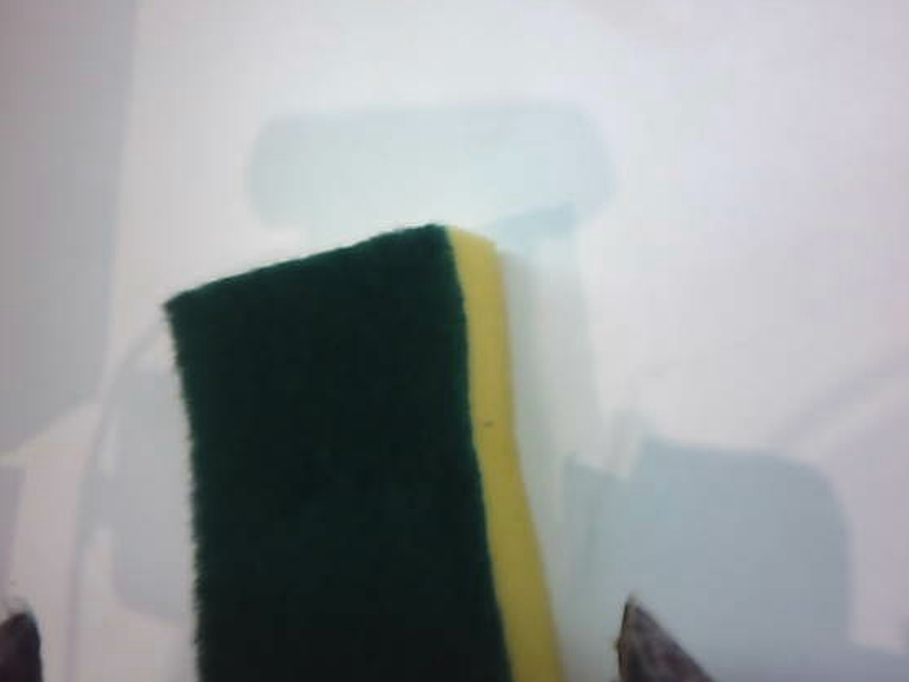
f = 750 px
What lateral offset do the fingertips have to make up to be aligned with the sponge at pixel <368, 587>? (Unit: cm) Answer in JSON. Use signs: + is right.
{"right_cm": 0.2}
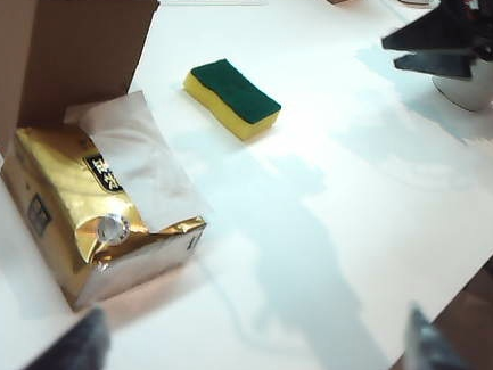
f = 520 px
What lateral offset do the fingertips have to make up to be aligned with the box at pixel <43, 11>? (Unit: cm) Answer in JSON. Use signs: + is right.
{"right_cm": -16.8}
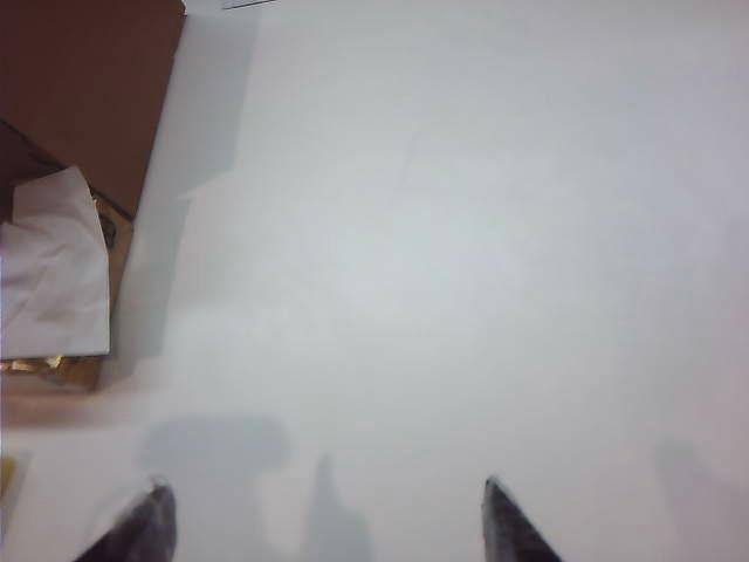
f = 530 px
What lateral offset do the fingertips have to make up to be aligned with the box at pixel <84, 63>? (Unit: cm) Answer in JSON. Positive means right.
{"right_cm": -20.9}
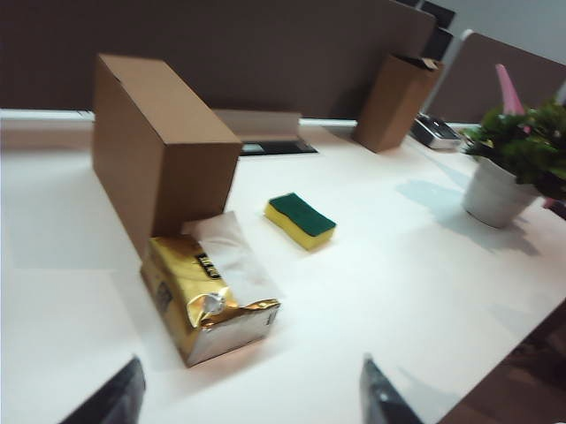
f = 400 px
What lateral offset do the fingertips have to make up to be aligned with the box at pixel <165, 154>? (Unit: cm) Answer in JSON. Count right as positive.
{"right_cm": -11.7}
